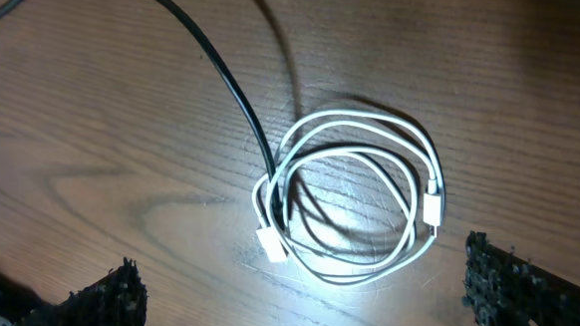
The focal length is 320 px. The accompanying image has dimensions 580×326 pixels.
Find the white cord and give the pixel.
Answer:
[435, 202]

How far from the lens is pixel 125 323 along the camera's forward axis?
88 mm

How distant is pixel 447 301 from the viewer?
195 mm

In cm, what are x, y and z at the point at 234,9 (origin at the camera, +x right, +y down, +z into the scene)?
(-3.0, -8.2, 17.4)

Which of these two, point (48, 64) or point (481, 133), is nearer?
point (481, 133)

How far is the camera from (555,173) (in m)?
0.152

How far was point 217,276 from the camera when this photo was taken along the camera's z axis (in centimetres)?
25.1

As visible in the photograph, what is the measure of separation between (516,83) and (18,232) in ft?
1.399

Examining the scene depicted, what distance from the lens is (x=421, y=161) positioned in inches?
6.73

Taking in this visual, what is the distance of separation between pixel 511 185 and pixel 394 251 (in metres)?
0.071

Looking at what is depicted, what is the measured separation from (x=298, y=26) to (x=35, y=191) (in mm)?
279

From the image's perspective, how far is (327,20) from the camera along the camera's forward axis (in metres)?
0.161

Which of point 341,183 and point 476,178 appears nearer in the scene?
point 476,178

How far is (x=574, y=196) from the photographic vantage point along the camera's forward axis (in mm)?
153

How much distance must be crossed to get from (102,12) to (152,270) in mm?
199

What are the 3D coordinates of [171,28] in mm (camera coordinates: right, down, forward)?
(-69, -79, 190)

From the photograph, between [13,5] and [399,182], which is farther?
[13,5]

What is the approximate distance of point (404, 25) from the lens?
15.1cm
